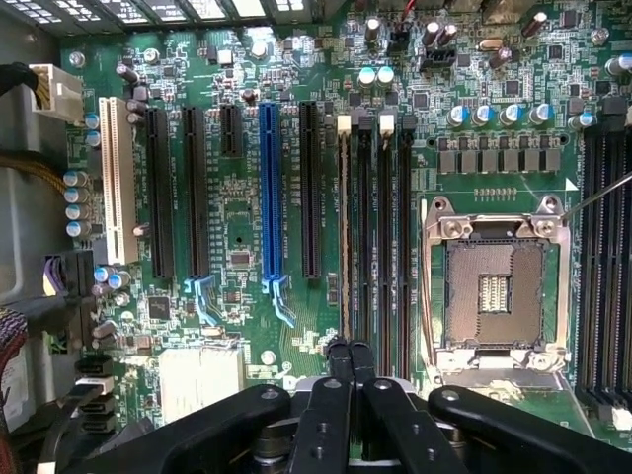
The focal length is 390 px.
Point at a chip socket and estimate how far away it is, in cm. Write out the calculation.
Pixel: (495, 276)
Endpoints: (495, 240), (495, 347)
Span in pixels = 347 − 240 = 107 px
Real span ≈ 5.7 cm
Depth = focal length × real span / span in pixels = 390 × 5.7 / 107 = 20.8 cm
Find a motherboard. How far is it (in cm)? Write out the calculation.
Pixel: (367, 175)
Endpoints: (68, 224), (623, 224)
Span in pixels = 623 − 68 = 555 px
Real span ≈ 29.1 cm
Depth = focal length × real span / span in pixels = 390 × 29.1 / 555 = 20.4 cm
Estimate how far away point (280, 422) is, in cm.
9.9
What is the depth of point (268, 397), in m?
0.101
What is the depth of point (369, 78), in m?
0.193
